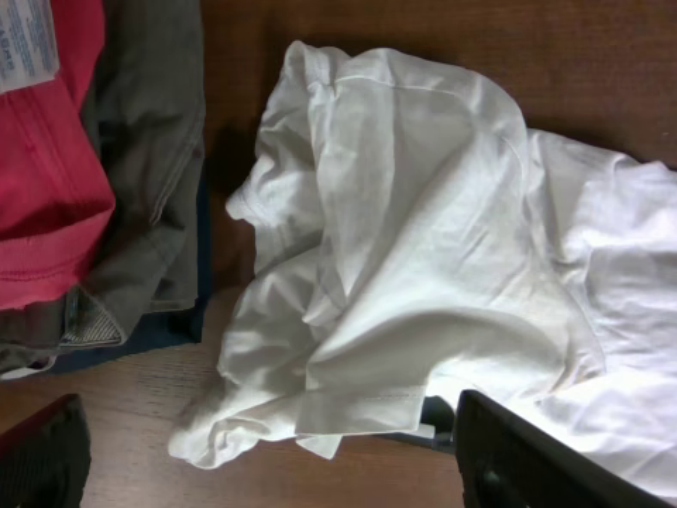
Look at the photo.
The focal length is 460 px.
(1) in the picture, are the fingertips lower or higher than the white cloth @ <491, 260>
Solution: Lower.
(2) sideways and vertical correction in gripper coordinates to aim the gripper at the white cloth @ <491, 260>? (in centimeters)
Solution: Right 10.4cm, down 2.6cm.
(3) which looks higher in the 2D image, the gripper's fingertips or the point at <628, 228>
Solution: The point at <628, 228>.
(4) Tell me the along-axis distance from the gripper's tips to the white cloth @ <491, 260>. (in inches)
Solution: Around 4.9in.
